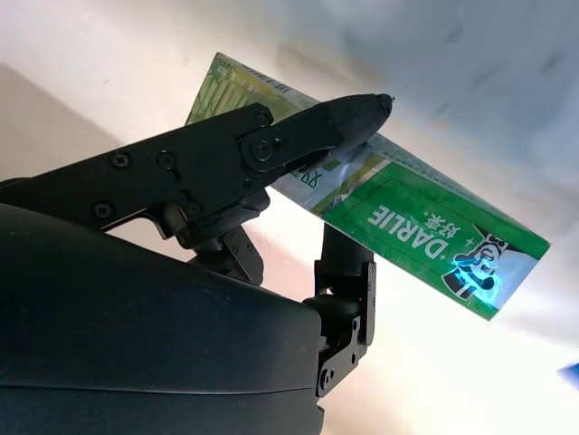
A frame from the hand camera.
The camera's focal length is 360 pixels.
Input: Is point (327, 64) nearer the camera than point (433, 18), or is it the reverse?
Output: Point (433, 18)
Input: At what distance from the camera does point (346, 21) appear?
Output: 141 mm
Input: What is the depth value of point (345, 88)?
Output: 169 mm
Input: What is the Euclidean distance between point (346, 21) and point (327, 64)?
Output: 25 mm
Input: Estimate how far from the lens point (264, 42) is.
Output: 174 mm
